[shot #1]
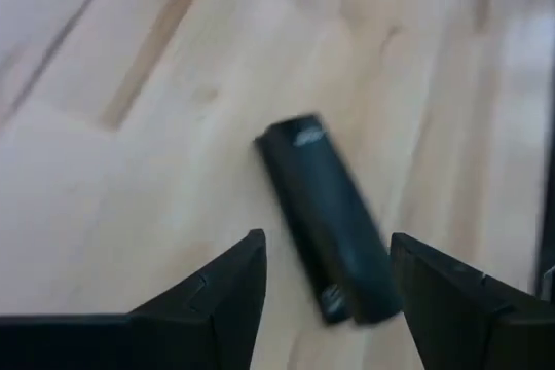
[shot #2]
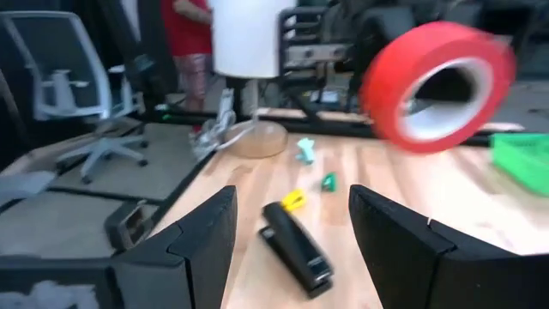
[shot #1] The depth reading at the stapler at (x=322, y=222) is 6.1 inches.
